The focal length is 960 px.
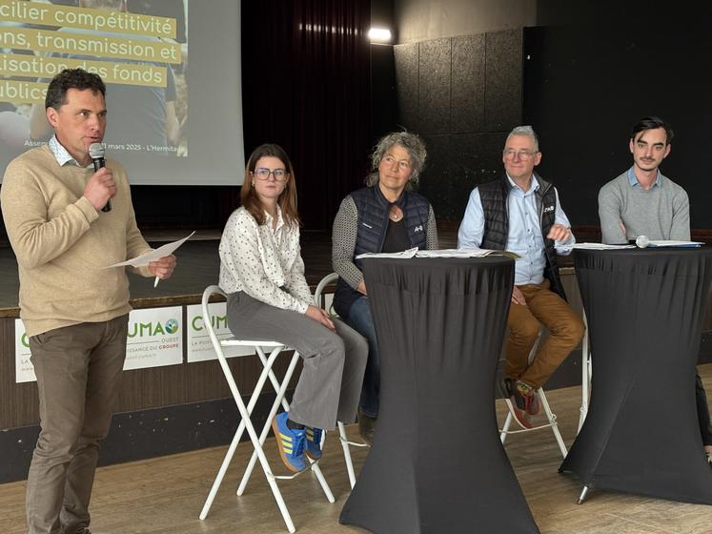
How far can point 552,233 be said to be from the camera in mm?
3730

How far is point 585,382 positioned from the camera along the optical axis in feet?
12.5

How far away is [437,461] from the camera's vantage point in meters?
2.92

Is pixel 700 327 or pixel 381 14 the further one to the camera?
pixel 381 14

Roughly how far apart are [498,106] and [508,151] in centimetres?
667

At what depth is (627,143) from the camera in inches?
360

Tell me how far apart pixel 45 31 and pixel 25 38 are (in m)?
0.19

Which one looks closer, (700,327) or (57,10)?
(700,327)

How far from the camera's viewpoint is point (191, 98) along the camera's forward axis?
906 centimetres

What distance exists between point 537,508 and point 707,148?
616cm

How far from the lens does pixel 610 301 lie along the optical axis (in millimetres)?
3445

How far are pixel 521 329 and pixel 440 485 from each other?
104 cm

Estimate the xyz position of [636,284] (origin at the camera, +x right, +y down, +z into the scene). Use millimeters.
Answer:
(990, 62, 3385)

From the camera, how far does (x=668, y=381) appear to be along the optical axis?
3402 millimetres

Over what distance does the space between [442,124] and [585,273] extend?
761 cm

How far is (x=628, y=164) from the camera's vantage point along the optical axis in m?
9.17

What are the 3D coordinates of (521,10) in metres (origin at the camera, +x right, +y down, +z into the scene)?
(1.74, -2.70, 10.08)

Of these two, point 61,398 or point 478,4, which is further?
point 478,4

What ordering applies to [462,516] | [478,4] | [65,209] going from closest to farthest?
1. [65,209]
2. [462,516]
3. [478,4]

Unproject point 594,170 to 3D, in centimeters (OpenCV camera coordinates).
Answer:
(237, -96, 954)

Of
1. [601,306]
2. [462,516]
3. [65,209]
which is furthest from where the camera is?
[601,306]

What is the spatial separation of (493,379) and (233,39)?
23.2ft

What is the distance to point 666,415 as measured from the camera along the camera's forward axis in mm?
3398
